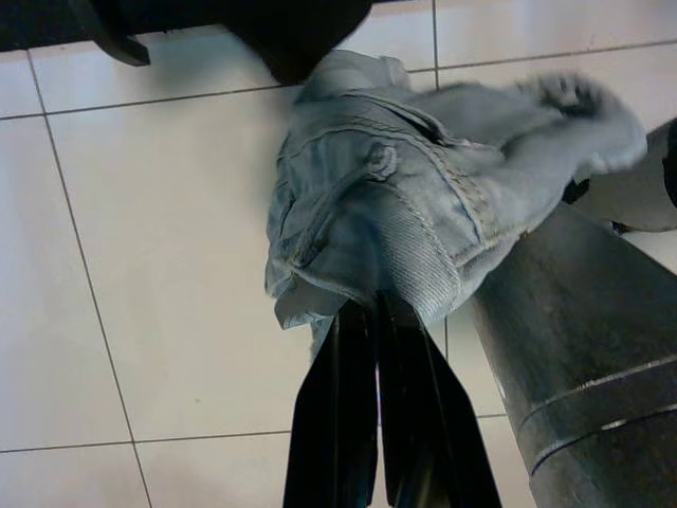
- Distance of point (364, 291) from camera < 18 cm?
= yes
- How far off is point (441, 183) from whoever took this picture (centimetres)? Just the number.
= 14.1
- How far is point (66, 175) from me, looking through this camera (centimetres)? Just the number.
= 61.1
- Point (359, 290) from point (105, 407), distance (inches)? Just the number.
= 31.4
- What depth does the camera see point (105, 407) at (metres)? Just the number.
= 0.744
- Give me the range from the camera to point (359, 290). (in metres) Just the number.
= 0.116
